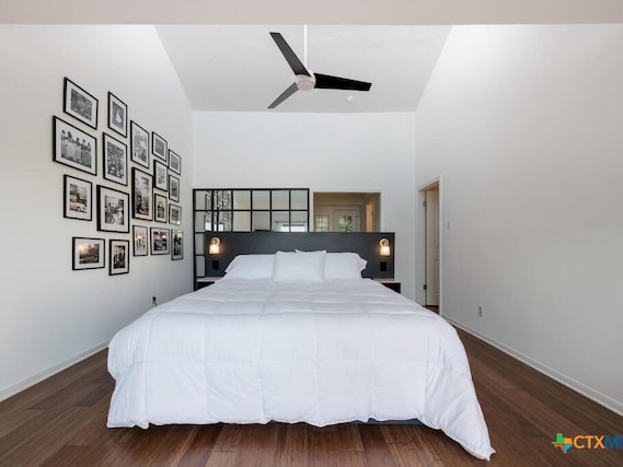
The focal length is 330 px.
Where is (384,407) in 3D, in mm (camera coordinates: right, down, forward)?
(367, 878, 1693)

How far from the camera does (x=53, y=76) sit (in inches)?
93.6

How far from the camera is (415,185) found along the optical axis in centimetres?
526

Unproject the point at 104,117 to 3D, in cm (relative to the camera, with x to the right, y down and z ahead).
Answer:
(-188, -105, 296)

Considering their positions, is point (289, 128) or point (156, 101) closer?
point (156, 101)

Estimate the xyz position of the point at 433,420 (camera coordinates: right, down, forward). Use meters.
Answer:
(0.60, 0.92, 1.67)

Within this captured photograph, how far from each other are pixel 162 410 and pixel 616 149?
296 cm

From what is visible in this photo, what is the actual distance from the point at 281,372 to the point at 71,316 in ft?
6.41

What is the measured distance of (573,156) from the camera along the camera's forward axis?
238cm

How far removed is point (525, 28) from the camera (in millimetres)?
2845

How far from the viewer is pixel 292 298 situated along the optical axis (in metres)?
2.33

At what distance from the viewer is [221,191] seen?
5.12 metres

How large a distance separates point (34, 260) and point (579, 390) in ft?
12.3

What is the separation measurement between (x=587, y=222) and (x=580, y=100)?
0.84 m

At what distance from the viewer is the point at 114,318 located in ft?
10.2

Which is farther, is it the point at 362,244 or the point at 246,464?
the point at 362,244

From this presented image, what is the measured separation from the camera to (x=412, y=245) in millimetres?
5285

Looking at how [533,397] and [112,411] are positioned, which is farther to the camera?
[533,397]

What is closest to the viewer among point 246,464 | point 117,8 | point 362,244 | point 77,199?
point 246,464

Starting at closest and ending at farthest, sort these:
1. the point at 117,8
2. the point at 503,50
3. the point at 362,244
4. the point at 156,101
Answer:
the point at 117,8
the point at 503,50
the point at 156,101
the point at 362,244

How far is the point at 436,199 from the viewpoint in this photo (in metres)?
5.38

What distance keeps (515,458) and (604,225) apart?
1.52 m

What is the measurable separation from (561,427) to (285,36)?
4158 millimetres
